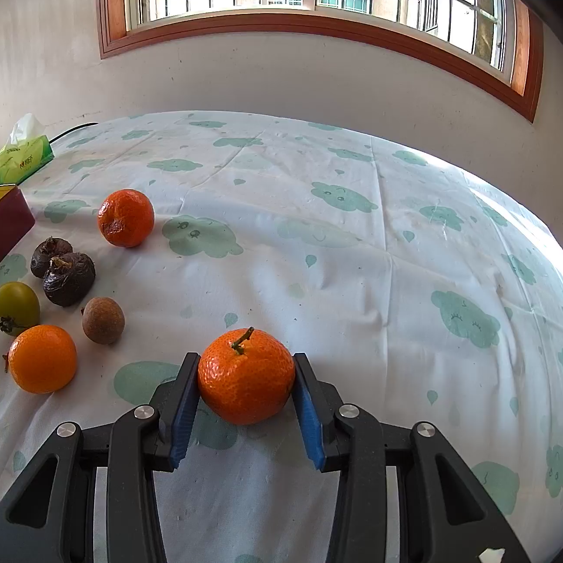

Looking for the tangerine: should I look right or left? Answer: Left
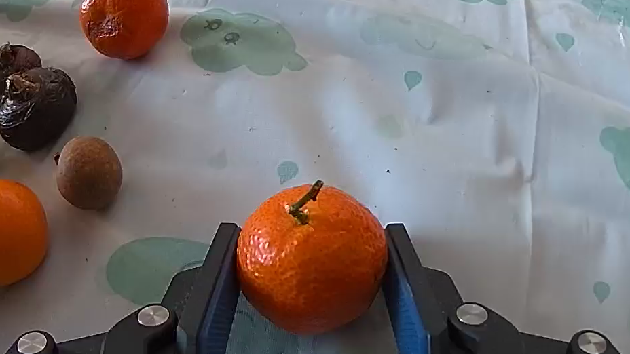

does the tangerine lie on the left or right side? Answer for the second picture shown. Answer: Left
